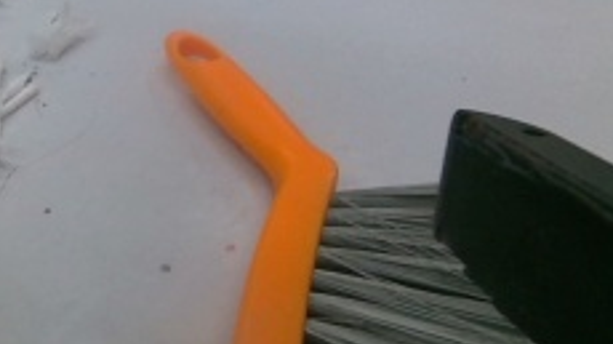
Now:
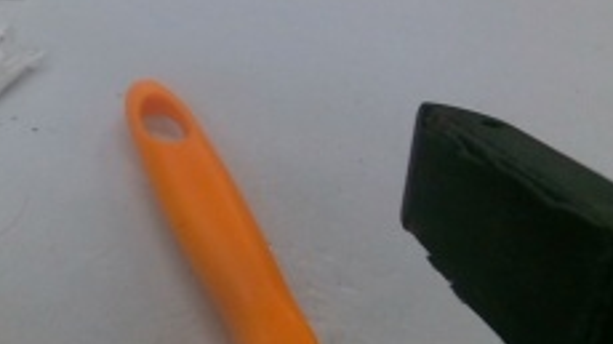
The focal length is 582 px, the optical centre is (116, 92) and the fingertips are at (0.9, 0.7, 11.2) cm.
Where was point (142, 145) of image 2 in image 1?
[182, 67]
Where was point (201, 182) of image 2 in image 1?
[234, 88]
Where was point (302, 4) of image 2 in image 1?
out of view
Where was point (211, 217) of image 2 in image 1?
[245, 107]
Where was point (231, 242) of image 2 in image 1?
[263, 120]
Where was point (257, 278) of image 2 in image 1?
[286, 139]
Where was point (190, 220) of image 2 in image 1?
[227, 108]
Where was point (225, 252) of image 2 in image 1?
[259, 126]
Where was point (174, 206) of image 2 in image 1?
[213, 101]
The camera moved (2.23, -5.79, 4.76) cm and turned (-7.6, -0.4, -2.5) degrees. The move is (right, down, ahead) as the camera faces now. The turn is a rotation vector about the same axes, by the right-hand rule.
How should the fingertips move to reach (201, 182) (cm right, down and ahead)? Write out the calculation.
Match in image 1: (234, 88)
Lens distortion: small
Without the rotation = (234, 88) rotated by (7.6, 0.4, 2.5) degrees = (241, 16)
Shift in y = 16 - 182 = -166 px
Pixels from centre = 16 - 92 = -76 px
Depth = (focal length * move down - pixels from centre * move ahead) / shift = (582 * (-5.79) - (-76) * 4.76) / (-166) = (-3369.78 - (-361.76)) / (-166) = -3008.02 / (-166) = 18.1 cm
Right of the camera = (x - centre x) * depth / focal length = (201 - 116) * 18.1 / 582 = 2.6 cm
Down from the camera = (y - centre y) * depth / focal length = (182 - 92) * 18.1 / 582 = 2.8 cm
Offset = (right, down, depth) - fingertips = (2.6, 2.8, 18.1) - (0.9, 0.7, 11.2) = (1.7, 2.1, 6.9) cm
Would closing now pinch that exact spot? no
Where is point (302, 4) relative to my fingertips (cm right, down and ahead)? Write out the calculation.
Match in image 1: out of view, so can't triangulate
Depth by eye ≈ 27.3 cm
Right of the camera = (x - centre x) * depth / focal length = (302 - 116) * 27.3 / 582 = 8.7 cm
Down from the camera = (y - centre y) * depth / focal length = (4 - 92) * 27.3 / 582 = -4.1 cm
Offset = (right, down, depth) - fingertips = (8.7, -4.1, 27.3) - (0.9, 0.7, 11.2) = (7.8, -4.8, 16.1) cm
Would closing now pinch that exact spot? no
